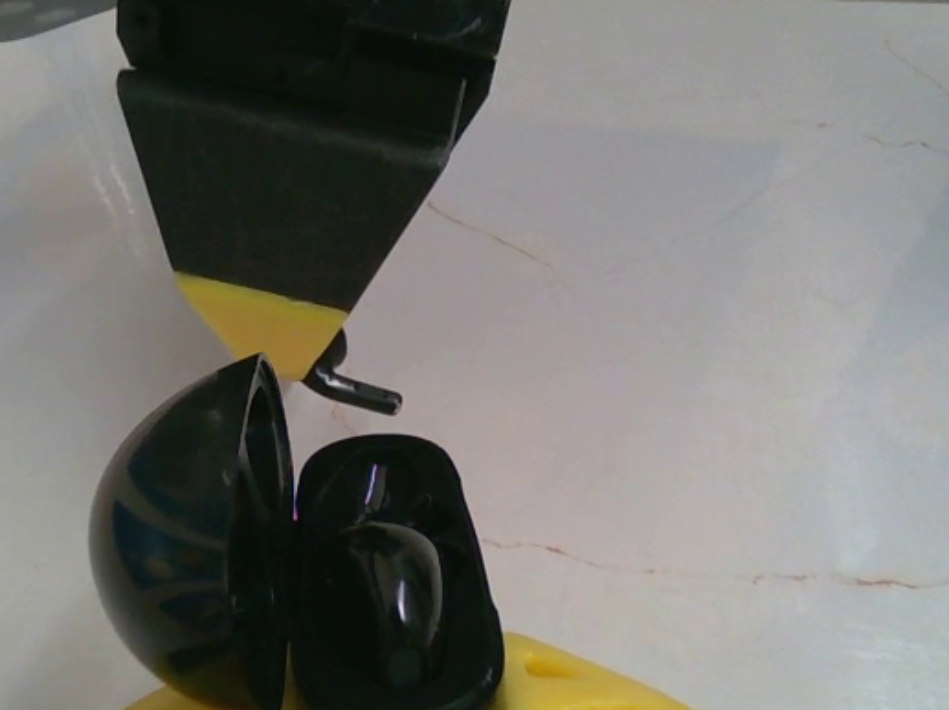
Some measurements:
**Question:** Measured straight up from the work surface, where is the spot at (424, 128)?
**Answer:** Its height is 10 cm.

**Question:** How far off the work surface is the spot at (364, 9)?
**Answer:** It's 12 cm up.

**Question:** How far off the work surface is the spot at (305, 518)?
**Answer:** Its height is 8 cm.

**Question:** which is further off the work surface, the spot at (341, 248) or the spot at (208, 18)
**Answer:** It's the spot at (208, 18).

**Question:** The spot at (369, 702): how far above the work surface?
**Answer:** Its height is 9 cm.

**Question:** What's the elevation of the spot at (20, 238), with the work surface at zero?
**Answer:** It's 0 cm up.

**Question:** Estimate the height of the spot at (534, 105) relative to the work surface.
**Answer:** Its height is 0 cm.

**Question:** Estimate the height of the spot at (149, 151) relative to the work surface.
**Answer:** Its height is 10 cm.

